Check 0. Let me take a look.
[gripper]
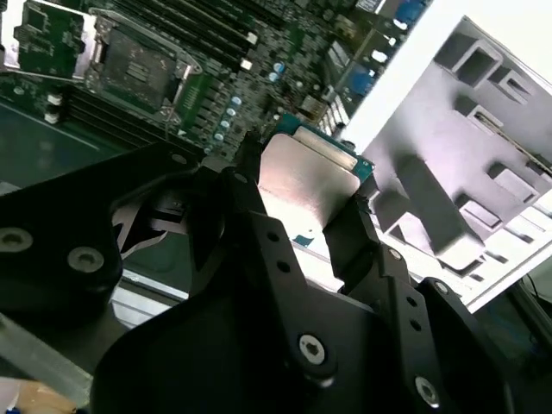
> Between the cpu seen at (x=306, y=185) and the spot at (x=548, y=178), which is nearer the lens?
cpu seen at (x=306, y=185)
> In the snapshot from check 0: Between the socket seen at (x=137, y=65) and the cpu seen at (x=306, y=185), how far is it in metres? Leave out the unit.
0.246
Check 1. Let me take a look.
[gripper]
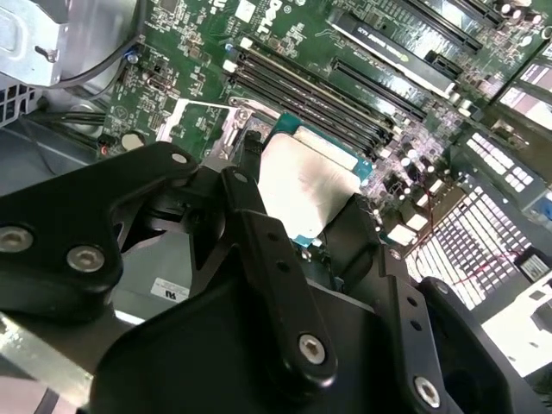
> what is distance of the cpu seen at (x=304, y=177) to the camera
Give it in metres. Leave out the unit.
0.142
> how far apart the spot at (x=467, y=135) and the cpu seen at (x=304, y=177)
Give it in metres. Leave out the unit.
0.223
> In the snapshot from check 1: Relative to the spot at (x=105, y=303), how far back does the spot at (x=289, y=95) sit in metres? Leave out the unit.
0.222
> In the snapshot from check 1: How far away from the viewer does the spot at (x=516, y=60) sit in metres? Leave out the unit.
0.266
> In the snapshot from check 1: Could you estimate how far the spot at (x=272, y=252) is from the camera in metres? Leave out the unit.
0.081
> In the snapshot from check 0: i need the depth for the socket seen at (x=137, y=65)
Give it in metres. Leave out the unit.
0.309
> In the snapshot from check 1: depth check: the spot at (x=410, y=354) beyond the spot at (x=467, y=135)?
No
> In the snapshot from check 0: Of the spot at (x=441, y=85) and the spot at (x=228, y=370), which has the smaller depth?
spot at (x=228, y=370)
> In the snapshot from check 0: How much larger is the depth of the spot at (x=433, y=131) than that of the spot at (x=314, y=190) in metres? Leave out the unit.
0.204
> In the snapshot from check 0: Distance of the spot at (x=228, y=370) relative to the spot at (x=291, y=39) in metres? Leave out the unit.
0.293
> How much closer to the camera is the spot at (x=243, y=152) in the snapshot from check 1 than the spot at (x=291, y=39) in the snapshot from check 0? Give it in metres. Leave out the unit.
0.163
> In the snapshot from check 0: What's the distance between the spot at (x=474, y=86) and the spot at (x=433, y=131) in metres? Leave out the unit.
0.067
